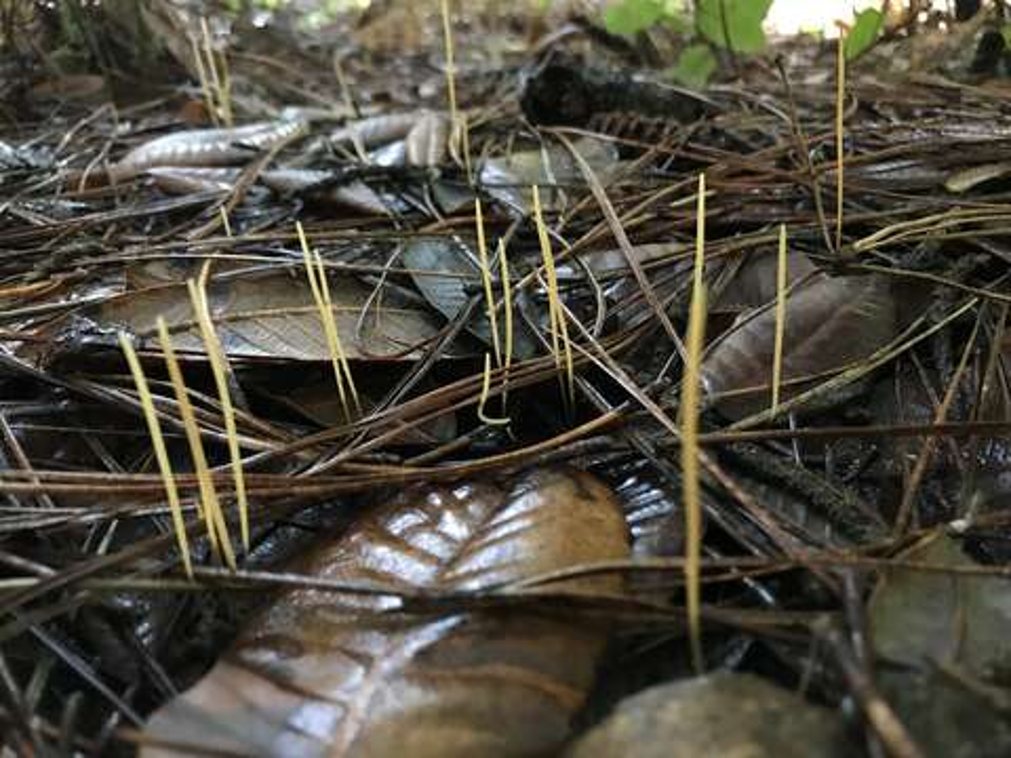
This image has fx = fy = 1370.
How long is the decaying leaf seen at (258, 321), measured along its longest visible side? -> I'd say 9.0 cm.
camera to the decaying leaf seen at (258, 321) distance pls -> Depth: 32.3 cm.
